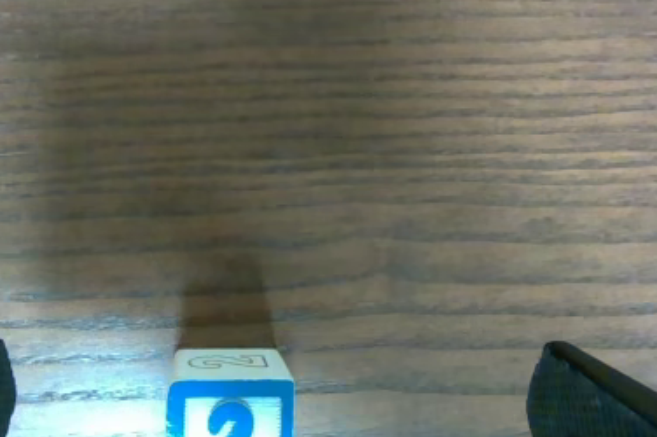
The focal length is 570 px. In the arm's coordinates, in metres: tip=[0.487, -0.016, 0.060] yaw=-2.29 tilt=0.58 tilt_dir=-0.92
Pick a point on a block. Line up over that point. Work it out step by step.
Block: at (229, 413)
Going straight down, the gripper lands at: (232, 314)
Offset right in the picture ≈ -0.003 m
Offset up in the picture ≈ -0.018 m
Picture right, in the arm's axes = (cos(yaw), sin(yaw)) = (cos(-2.29), sin(-2.29)) = (-0.659, -0.752)
Picture up, in the arm's axes = (-sin(yaw), cos(yaw)) = (0.752, -0.659)
Move = offset right × picture right + offset up × picture up = -0.003 × (-0.659, -0.752) + (-0.018) × (0.752, -0.659) = (-0.012, 0.014) m
Goal = tip + move = (0.487, -0.016) + (-0.012, 0.014) = (0.475, -0.002) m
Distance to move = √((-0.012)² + 0.014²) = 0.018 m
Lined up to begin with (within 0.02 m)? 0.018 < 0.02, so yes
